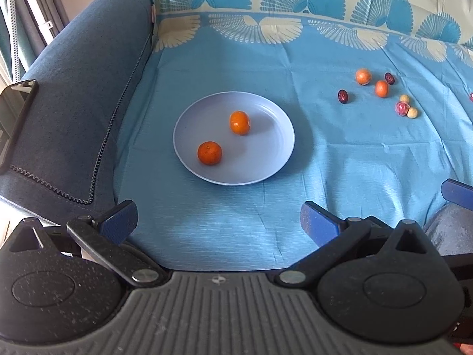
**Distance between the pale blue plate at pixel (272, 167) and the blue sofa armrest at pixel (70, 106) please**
They're about 319 mm apart.

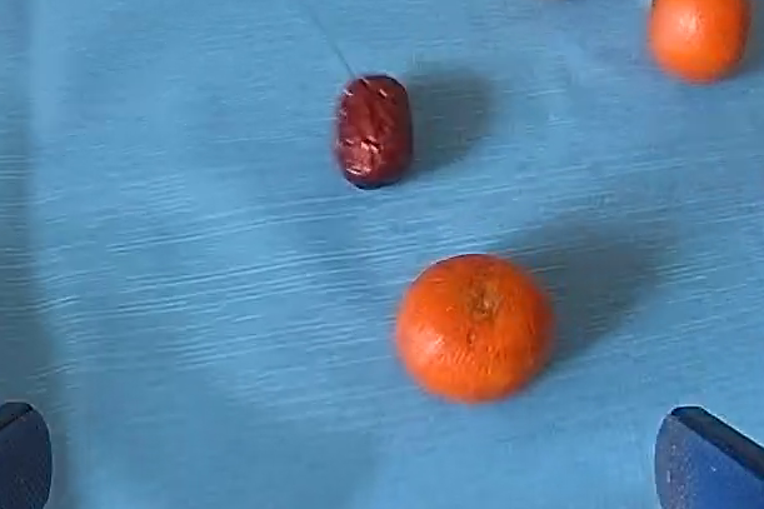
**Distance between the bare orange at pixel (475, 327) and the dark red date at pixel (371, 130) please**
They're about 61 mm apart.

